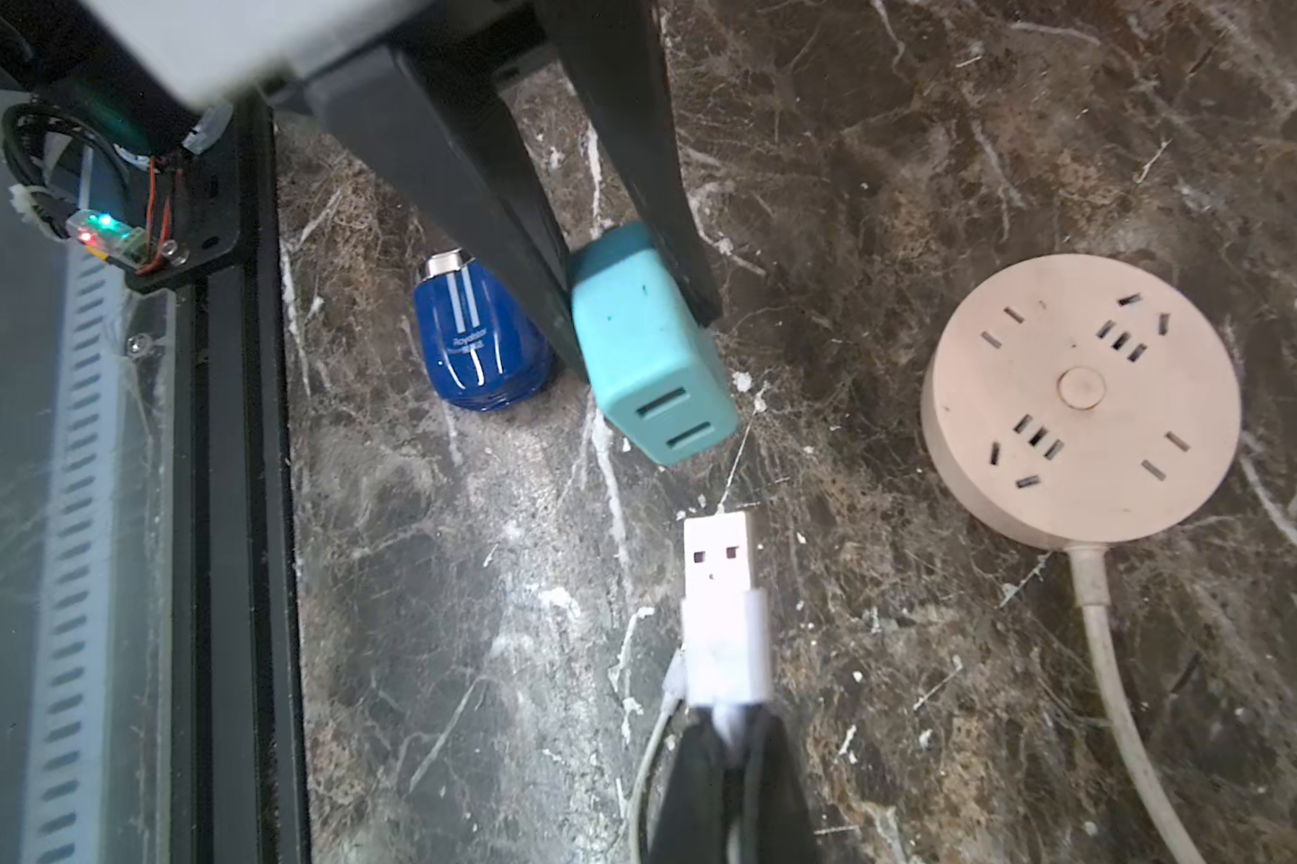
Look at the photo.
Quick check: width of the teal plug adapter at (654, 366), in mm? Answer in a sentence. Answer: From the image, the width of the teal plug adapter at (654, 366) is estimated at 27 millimetres.
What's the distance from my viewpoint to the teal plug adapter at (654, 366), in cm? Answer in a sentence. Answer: From where the picture was taken, the teal plug adapter at (654, 366) is about 13.2 centimetres away.
